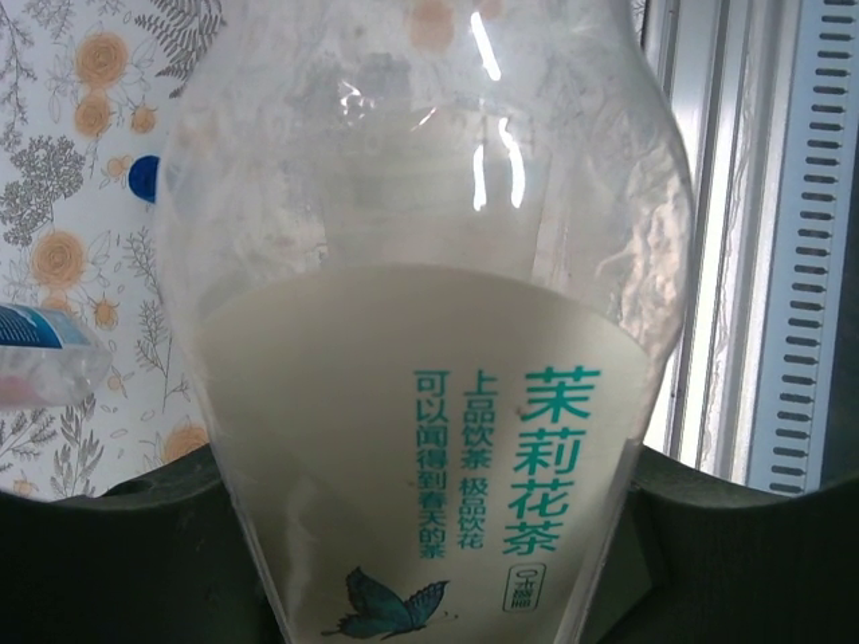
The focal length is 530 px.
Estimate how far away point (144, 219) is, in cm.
36.5
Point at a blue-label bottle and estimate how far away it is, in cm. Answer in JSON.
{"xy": [34, 352], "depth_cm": 29.4}
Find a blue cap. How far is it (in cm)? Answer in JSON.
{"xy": [145, 177], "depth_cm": 35.5}
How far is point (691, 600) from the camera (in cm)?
5.7
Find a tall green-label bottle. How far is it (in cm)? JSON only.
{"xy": [430, 401], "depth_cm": 4.4}
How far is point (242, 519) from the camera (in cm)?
7.9
